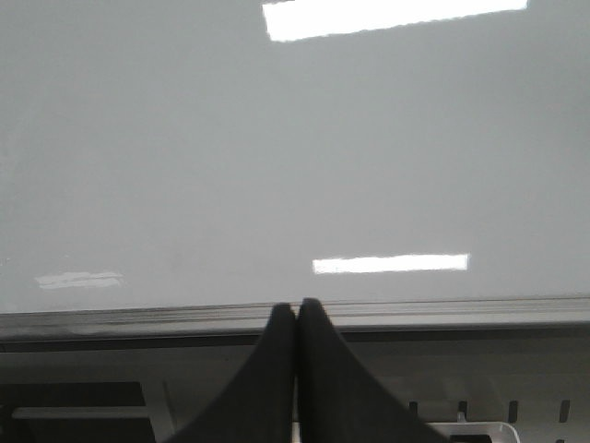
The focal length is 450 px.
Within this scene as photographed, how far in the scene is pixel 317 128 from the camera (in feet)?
1.090

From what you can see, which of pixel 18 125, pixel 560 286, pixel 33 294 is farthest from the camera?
pixel 18 125

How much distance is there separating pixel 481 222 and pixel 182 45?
0.261m

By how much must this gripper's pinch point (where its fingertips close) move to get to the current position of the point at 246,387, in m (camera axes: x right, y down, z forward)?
(-0.009, -0.003, -0.041)

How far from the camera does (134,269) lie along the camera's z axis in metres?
0.338

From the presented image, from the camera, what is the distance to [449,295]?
30.5 cm

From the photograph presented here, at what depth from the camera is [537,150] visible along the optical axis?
30.6 cm

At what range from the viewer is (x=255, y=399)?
7.2 centimetres

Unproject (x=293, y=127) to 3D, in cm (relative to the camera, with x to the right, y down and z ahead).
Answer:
(-0.4, -6.2, 33.5)

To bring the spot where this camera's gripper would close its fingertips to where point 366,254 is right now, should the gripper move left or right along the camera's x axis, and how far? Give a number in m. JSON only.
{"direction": "right", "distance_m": 0.047}

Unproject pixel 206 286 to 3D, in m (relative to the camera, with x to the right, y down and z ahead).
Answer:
(-0.068, 0.054, 0.329)

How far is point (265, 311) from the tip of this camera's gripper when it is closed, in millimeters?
207

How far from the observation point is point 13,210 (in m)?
0.361

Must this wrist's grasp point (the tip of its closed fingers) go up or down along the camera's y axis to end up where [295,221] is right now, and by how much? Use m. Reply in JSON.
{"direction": "up", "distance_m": 0.024}

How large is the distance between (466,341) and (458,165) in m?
0.122

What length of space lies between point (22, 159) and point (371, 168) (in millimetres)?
278

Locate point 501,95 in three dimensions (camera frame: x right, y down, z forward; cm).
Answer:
(14.0, -8.0, 31.3)

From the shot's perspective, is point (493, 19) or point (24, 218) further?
point (24, 218)

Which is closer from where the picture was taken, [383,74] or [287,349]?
[287,349]

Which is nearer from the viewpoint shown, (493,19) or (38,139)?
(493,19)

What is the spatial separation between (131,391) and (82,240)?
0.142 meters

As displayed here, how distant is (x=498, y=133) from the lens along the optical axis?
31.1cm

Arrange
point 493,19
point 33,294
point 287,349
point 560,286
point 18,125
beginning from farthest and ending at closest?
point 18,125 → point 33,294 → point 493,19 → point 560,286 → point 287,349

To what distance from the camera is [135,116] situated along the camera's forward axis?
356 mm

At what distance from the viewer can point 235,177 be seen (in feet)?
1.106

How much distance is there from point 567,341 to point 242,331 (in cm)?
22.3

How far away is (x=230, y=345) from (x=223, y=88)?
0.193 metres
